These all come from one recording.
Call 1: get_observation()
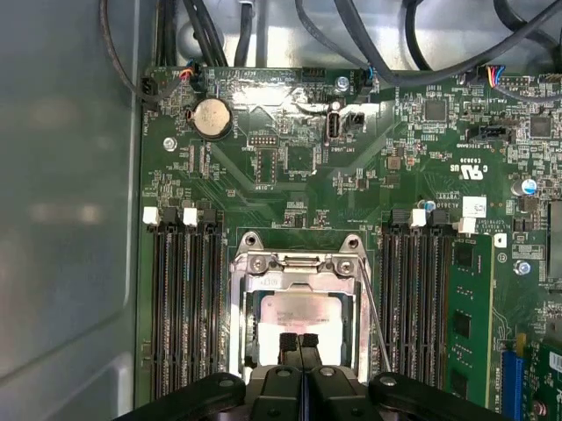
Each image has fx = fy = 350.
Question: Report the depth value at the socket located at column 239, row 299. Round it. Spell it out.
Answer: Seven inches.

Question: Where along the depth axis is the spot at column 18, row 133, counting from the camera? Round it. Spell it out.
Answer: Four inches.

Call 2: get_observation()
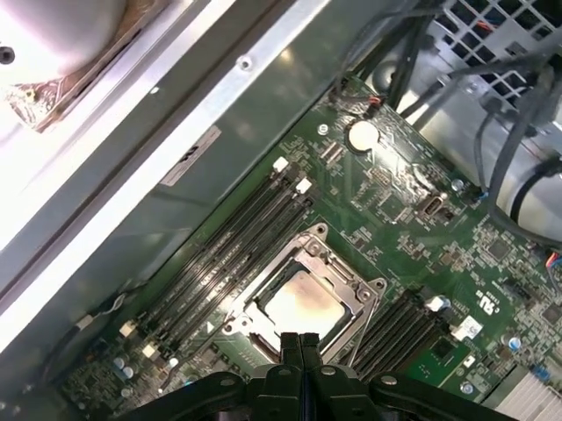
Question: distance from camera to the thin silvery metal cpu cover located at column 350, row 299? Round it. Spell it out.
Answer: Nine inches.

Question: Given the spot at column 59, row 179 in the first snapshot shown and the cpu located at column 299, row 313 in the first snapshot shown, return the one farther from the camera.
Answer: The cpu located at column 299, row 313 in the first snapshot shown.

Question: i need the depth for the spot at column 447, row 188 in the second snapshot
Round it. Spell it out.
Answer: Nine inches.

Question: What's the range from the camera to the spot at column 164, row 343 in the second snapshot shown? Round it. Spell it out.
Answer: Nine inches.

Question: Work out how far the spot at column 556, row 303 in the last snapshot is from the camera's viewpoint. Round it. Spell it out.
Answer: Nine inches.

